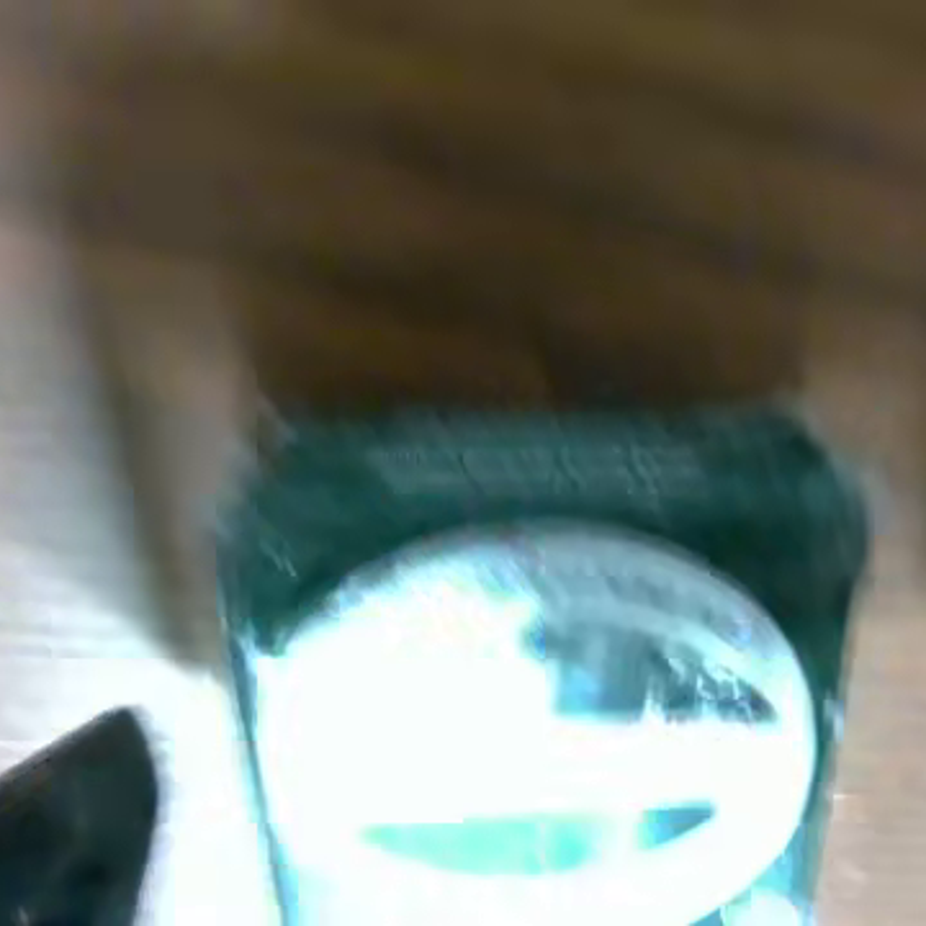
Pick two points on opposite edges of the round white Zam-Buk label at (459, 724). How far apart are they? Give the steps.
Real size ≈ 5.6 cm
Endpoints: (258, 724), (814, 724)
Size in pixels = 814 − 258 = 556 px
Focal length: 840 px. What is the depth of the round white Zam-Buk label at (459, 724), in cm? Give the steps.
Depth = focal length × real size / size in pixels = 840 × 5.6 / 556 = 8.5 cm
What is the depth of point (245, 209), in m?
0.09
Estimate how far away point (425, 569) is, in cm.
7.6
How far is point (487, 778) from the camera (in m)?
0.08
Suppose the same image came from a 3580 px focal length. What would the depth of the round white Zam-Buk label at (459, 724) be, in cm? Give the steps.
Depth = focal length × real size / size in pixels = 3580 × 5.6 / 556 = 36.1 cm
